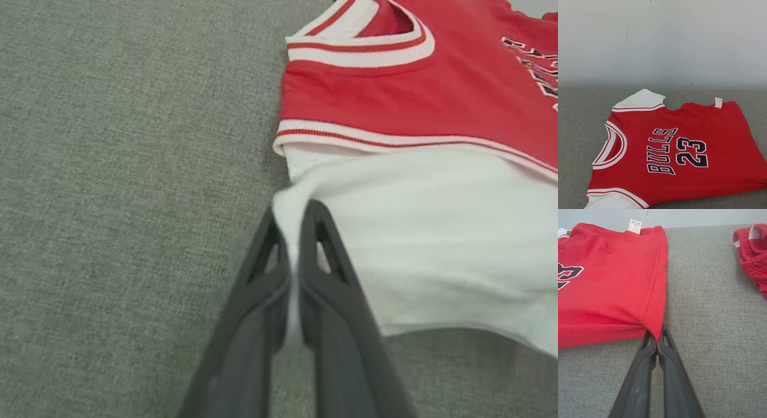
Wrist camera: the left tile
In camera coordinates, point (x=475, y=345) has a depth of 164 millimeters.
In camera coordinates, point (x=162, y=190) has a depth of 166 millimeters.
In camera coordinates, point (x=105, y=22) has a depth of 213 millimeters.
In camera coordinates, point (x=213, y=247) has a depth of 159 millimeters.
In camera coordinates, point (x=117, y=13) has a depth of 219 millimeters.
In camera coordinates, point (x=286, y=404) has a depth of 137 millimeters.
